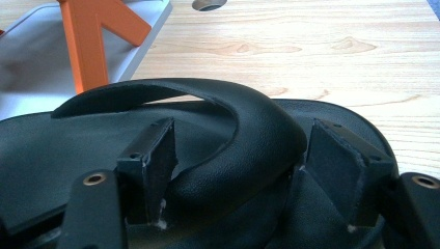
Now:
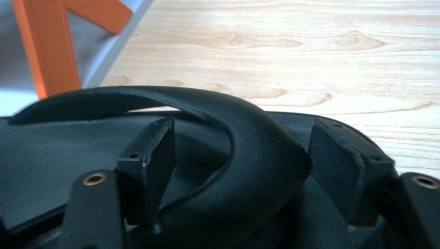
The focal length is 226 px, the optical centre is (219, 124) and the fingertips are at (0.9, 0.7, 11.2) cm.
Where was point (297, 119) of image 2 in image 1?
[299, 105]
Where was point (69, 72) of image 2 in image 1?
[102, 76]
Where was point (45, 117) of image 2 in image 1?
[80, 111]
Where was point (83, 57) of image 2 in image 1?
[111, 65]
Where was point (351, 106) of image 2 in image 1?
[346, 100]
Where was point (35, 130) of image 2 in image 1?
[73, 121]
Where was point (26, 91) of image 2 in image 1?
[67, 94]
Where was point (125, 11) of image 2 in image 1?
[145, 27]
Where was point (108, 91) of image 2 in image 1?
[134, 84]
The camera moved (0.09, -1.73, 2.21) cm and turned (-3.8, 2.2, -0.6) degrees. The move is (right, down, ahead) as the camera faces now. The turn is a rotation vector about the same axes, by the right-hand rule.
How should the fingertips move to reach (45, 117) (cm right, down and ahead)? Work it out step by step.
Match in image 1: (80, 111)
Lens distortion: small
Without the rotation = (80, 111) rotated by (3.8, -2.2, 0.6) degrees = (67, 94)
Parallax in y = 94 - 117 = -23 px
Pixels from centre = 94 - 124 = -30 px
Depth = (focal length × move down - pixels from centre × move ahead) / parallax = (226 × (-1.73) - (-30) × 2.21) / (-23) = (-390.98 - (-66.3)) / (-23) = -324.68 / (-23) = 14.1 cm
Right of the camera = (x - centre x) × depth / focal length = (45 - 219) × 14.1 / 226 = -10.9 cm
Down from the camera = (y - centre y) × depth / focal length = (117 - 124) × 14.1 / 226 = -0.4 cm
From the fingertips = (right, down, depth) - fingertips = (-10.9, -0.4, 14.1) - (0.9, 0.7, 11.2) = (-11.8, -1.1, 2.9) cm
Between the fingers? no
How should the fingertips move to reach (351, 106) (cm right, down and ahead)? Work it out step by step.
Match in image 1: (346, 100)
Lens distortion: small
Without the rotation = (346, 100) rotated by (3.8, -2.2, 0.6) degrees = (336, 87)
Parallax in y = 87 - 106 = -19 px
Pixels from centre = 87 - 124 = -37 px
Depth = (focal length × move down - pixels from centre × move ahead) / parallax = (226 × (-1.73) - (-37) × 2.21) / (-19) = (-390.98 - (-81.77)) / (-19) = -309.21 / (-19) = 16.3 cm
Right of the camera = (x - centre x) × depth / focal length = (351 - 219) × 16.3 / 226 = 9.5 cm
Down from the camera = (y - centre y) × depth / focal length = (106 - 124) × 16.3 / 226 = -1.3 cm
From the fingertips = (right, down, depth) - fingertips = (9.5, -1.3, 16.3) - (0.9, 0.7, 11.2) = (8.6, -2.0, 5.1) cm
Between the fingers? no
